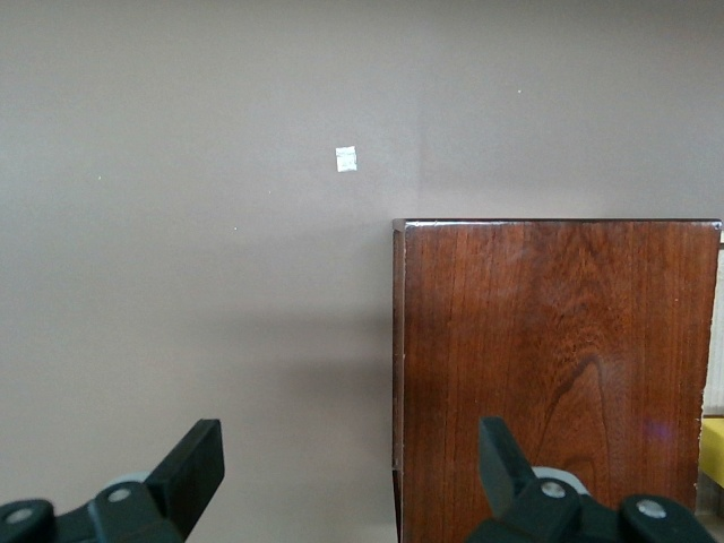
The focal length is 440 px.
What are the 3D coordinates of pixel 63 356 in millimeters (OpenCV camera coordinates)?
(-406, 108, 584)

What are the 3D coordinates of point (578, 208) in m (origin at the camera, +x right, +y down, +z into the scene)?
(0.272, -0.086, 0.557)

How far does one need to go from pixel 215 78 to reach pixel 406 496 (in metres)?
0.516

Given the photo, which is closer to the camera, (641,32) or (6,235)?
(641,32)

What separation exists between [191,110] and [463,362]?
17.61 inches

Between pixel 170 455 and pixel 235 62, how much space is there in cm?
52.9

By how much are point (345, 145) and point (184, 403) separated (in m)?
0.404

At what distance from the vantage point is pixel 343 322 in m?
0.576

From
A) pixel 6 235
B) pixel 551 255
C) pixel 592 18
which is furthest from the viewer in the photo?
pixel 6 235

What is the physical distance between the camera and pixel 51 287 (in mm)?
573

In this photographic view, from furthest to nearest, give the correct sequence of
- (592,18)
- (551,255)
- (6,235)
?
(6,235), (592,18), (551,255)

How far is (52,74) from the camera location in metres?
0.541

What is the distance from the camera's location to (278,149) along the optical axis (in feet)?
1.806

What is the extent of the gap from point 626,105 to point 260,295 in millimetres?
520

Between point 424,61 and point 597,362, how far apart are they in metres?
0.397

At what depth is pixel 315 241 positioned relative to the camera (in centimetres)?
56.4

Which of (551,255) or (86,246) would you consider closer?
(551,255)

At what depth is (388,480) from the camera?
601 mm

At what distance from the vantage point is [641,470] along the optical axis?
0.377m

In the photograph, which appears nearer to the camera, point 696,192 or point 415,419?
point 415,419

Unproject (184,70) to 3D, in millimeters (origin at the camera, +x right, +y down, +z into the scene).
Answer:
(-224, -255, 540)

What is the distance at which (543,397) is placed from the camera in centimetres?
36.8

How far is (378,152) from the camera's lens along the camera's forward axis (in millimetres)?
550
